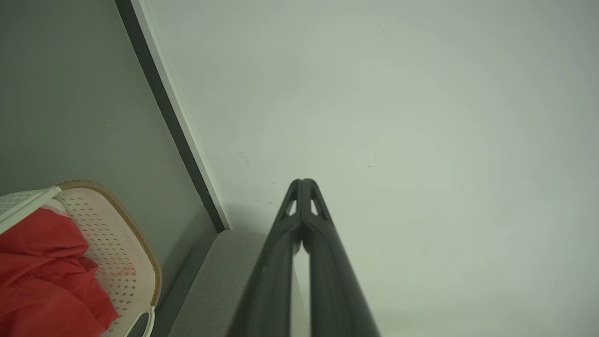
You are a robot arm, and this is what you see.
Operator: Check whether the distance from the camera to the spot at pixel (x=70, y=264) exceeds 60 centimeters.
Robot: nope
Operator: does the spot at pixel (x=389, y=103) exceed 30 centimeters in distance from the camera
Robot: yep
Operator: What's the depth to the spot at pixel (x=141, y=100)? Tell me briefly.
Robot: About 58.7 centimeters from the camera.
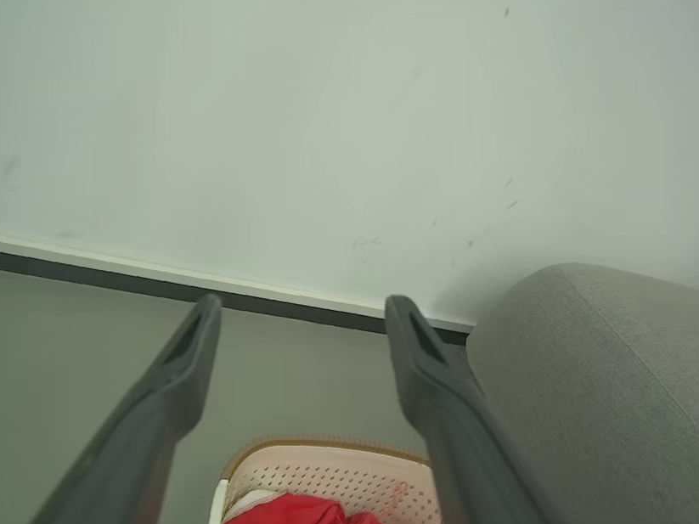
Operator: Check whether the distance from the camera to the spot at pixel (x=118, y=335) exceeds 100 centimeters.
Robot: nope
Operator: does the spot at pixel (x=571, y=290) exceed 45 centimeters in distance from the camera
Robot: yep
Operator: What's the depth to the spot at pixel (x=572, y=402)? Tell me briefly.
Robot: About 55.0 centimeters from the camera.
